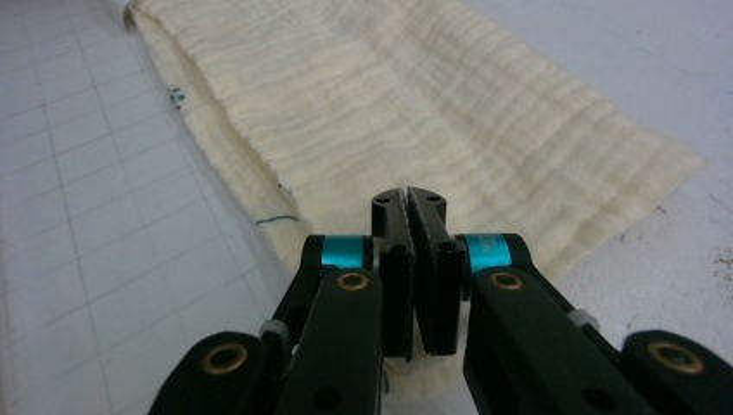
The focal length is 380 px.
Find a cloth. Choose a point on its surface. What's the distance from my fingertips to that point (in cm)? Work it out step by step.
Where the fingertips would meet: pixel (395, 229), depth ≈ 11.2 cm
Cloth: pixel (360, 97), depth ≈ 17.9 cm
Forward = object depth - fingertip depth = 17.9 - 11.2 = 6.7 cm
Right of the fingertips ≈ -1.2 cm
Down from the fingertips ≈ -5.8 cm
Total distance = √(forward² + right² + down²) = √(6.7² + (-1.2)² + (-5.8)²) = 8.9 cm
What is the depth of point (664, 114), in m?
0.168
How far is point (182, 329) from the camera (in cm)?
11.8
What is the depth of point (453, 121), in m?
0.168
